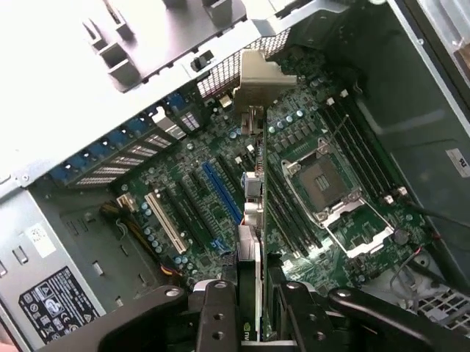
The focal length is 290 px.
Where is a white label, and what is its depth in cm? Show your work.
Pixel: (37, 234)
Endpoints: (31, 226), (50, 254)
Size in pixels = sqrt((50 - 31)^2 + (254 - 226)^2) = 34 px
Actual size: about 2.7 cm
Depth = focal length * actual size / size in pixels = 290 * 2.7 / 34 = 23.0 cm
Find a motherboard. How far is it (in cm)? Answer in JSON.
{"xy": [335, 187], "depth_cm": 37.2}
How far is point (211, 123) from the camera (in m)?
0.375
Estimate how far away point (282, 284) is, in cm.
11.6
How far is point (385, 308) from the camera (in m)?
0.092
